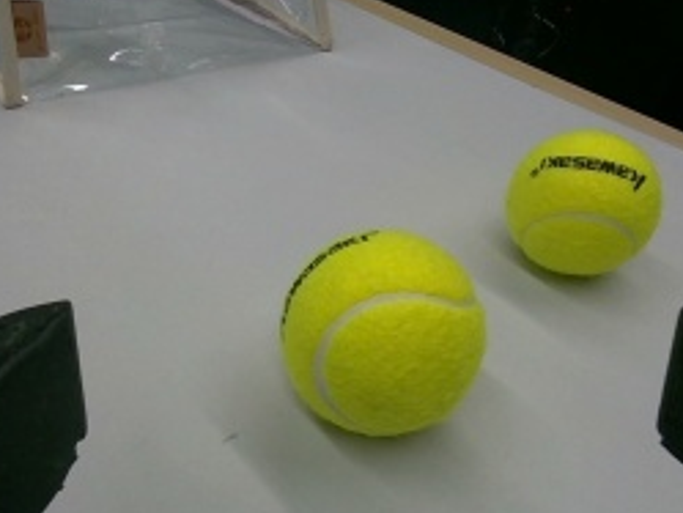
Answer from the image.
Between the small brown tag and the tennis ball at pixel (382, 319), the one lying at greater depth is the small brown tag.
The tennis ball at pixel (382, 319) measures 62mm across.
